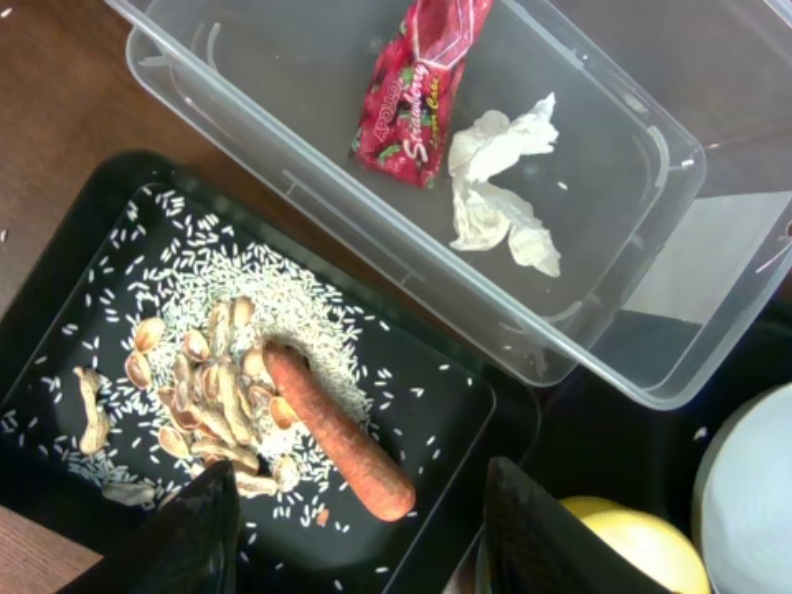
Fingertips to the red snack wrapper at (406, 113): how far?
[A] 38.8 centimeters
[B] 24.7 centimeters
[B]
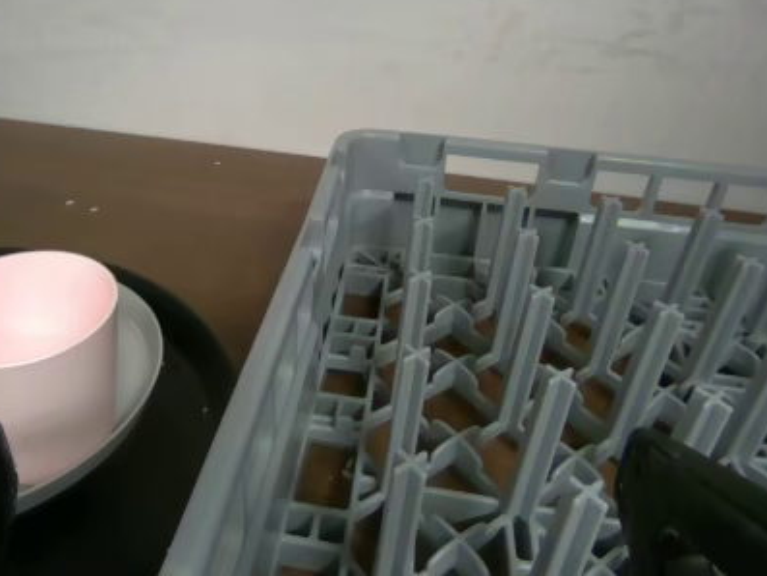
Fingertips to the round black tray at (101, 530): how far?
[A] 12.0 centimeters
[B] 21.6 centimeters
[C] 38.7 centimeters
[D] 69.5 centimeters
[B]
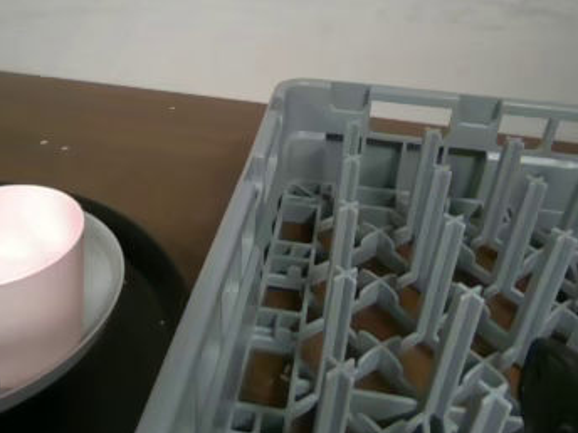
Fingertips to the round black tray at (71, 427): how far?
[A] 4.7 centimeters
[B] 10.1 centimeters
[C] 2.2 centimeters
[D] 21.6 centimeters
[D]
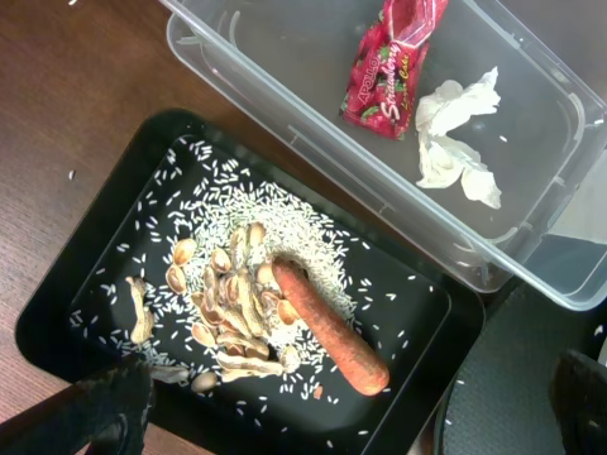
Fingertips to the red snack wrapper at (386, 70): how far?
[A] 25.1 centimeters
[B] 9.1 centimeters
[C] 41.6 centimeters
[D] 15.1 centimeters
[A]
